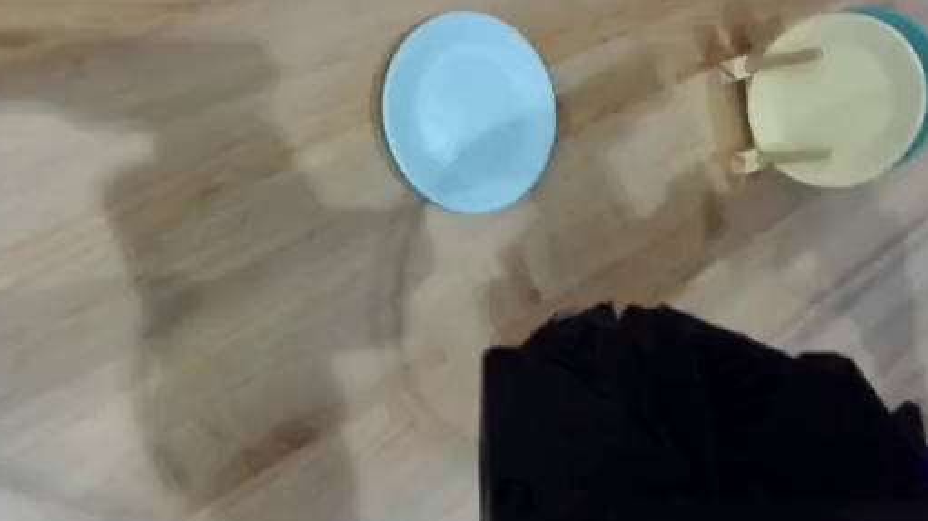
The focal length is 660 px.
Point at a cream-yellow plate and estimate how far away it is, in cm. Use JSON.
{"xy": [841, 104], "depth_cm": 44.2}
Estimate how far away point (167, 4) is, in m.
0.318
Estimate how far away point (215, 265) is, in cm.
33.9
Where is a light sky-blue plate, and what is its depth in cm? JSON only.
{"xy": [469, 102], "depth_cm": 39.1}
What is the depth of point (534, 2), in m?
0.411
